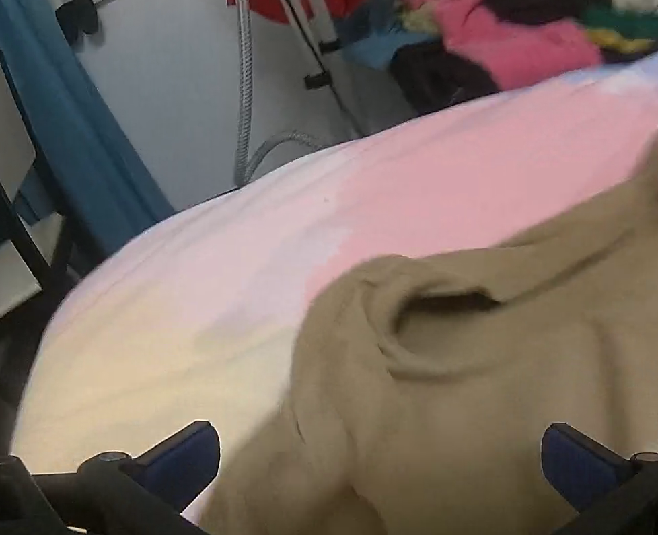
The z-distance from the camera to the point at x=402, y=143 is 1.0 feet.
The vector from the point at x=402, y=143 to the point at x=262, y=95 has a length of 4.0 feet.
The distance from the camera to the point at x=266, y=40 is 4.3 feet.
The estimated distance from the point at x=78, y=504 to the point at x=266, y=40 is 4.6 feet.
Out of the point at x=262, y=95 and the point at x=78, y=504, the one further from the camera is the point at x=262, y=95.
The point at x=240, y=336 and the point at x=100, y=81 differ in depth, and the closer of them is the point at x=240, y=336.
